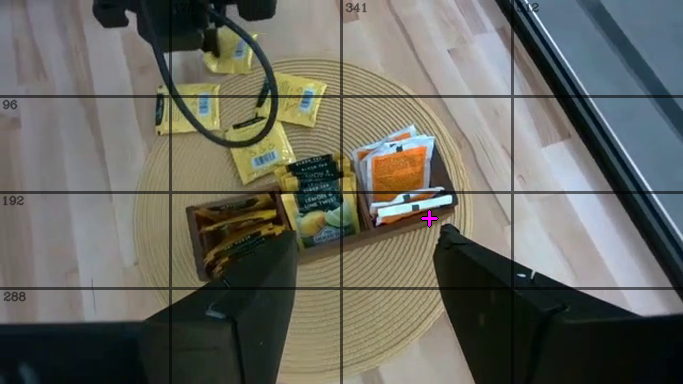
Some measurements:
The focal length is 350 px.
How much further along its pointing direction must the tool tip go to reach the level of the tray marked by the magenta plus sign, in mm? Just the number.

192

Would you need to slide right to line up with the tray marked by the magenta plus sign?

Yes.

